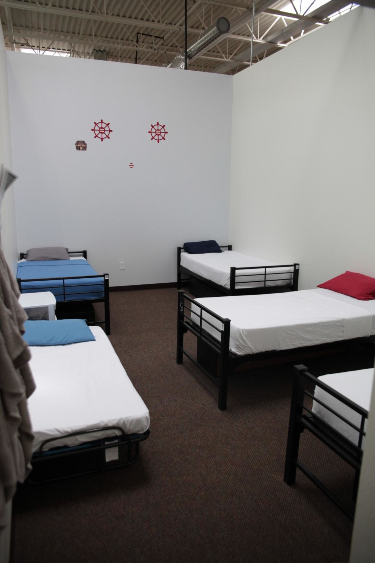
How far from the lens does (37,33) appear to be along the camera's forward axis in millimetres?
7043

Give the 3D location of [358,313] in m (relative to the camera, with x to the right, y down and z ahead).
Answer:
(1.50, 0.28, 3.38)

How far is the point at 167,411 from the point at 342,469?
1248 mm

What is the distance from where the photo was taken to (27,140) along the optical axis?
5605mm

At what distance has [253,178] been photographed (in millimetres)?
6035

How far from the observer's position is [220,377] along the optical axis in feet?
9.59

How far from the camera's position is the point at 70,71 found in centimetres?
562

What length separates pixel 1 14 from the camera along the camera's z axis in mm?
6473

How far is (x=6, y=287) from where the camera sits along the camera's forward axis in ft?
4.64

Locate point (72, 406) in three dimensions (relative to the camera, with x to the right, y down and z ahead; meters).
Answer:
(-0.64, 0.70, 2.15)

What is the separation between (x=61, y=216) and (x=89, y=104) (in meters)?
1.74

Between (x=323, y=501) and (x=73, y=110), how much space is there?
5.78m

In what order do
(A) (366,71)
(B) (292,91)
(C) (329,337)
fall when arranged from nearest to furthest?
(C) (329,337) < (A) (366,71) < (B) (292,91)

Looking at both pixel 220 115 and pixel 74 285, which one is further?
pixel 220 115

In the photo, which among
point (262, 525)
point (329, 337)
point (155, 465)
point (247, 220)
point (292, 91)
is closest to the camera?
point (262, 525)

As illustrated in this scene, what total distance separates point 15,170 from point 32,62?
152cm

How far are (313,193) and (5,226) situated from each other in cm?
364

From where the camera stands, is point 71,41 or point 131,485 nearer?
point 131,485

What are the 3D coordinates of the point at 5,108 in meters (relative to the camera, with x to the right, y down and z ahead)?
(-2.39, -2.27, 5.05)

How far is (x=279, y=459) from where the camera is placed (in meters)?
2.41

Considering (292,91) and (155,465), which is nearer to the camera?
(155,465)

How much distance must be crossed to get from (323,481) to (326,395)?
534 millimetres

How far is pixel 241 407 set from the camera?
2984 millimetres
